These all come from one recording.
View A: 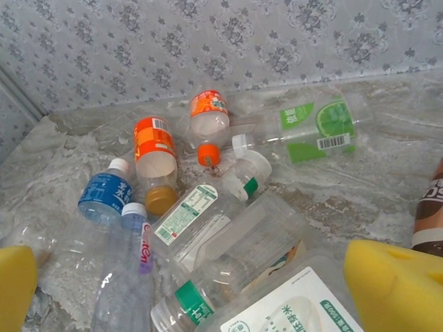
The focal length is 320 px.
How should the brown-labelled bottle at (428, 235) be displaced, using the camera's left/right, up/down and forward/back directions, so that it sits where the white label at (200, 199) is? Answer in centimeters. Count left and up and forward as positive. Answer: +17.2, +1.1, +9.4
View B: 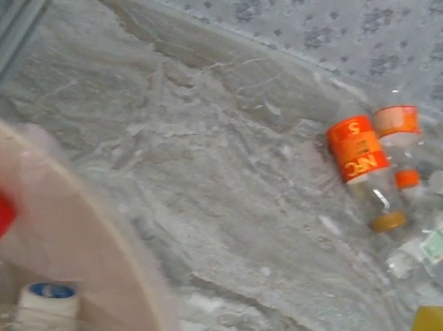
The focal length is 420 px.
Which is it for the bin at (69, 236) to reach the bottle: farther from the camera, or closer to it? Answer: farther
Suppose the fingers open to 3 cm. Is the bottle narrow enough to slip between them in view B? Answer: Nope
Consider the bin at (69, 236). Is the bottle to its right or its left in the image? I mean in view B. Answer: right
